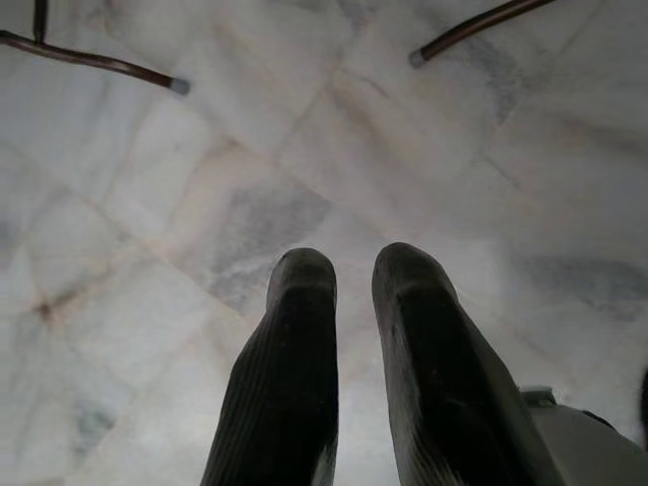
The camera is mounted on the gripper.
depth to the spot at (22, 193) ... 81 centimeters
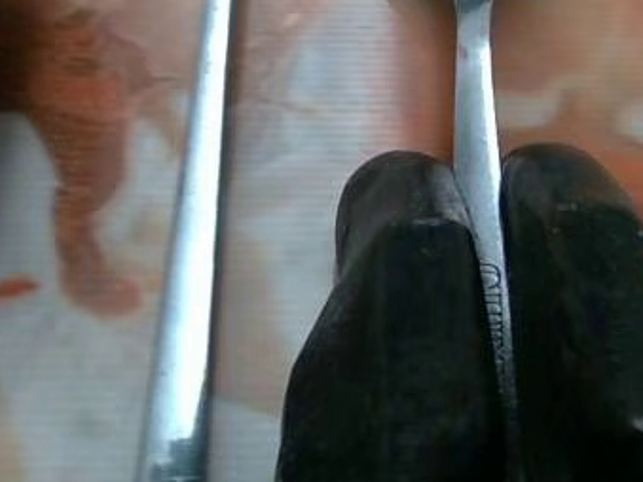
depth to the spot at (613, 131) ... 11 centimeters
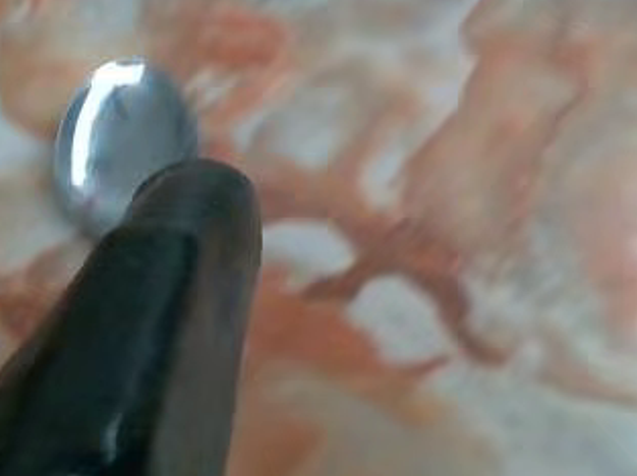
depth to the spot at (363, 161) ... 21 centimeters
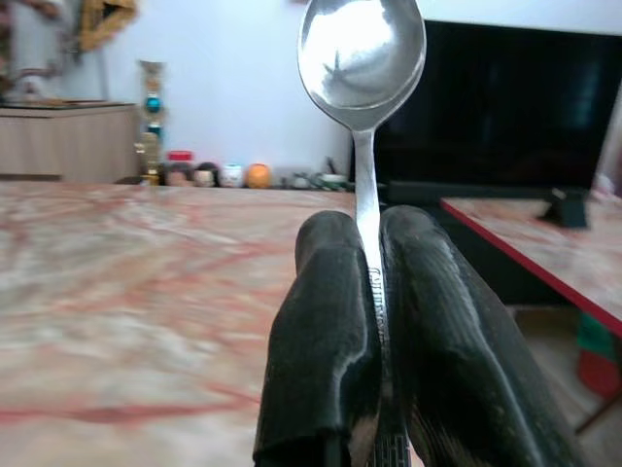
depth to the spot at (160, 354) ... 32 centimeters
